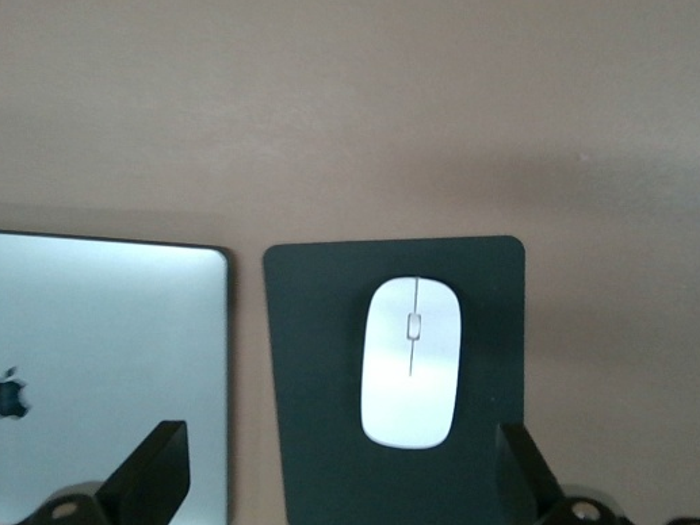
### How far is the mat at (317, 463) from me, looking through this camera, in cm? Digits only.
36.3

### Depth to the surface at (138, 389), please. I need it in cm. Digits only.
35.3

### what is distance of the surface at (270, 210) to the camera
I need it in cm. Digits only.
33.1

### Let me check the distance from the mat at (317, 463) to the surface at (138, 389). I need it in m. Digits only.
0.129

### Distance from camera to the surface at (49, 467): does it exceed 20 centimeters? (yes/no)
yes

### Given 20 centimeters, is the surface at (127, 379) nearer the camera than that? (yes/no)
no

